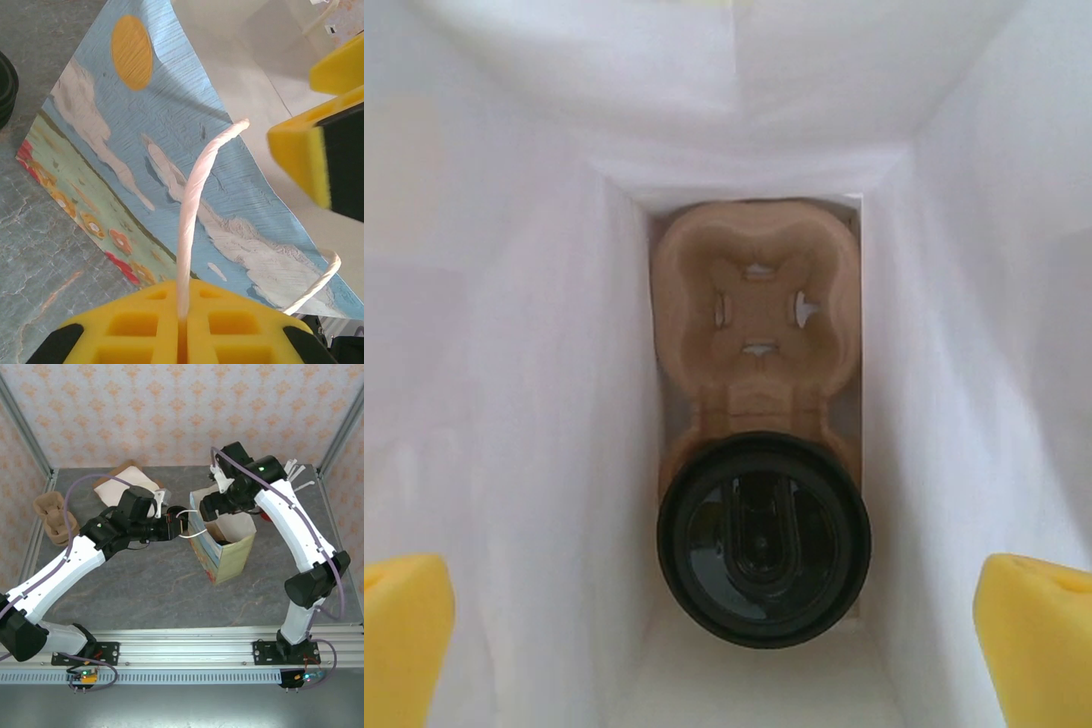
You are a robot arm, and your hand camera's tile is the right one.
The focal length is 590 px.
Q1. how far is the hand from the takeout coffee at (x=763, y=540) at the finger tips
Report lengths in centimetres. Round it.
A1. 16 cm.

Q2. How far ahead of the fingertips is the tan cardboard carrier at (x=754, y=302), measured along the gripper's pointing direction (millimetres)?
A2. 248 mm.

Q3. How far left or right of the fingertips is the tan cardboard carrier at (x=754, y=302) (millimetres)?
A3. Right 24 mm.

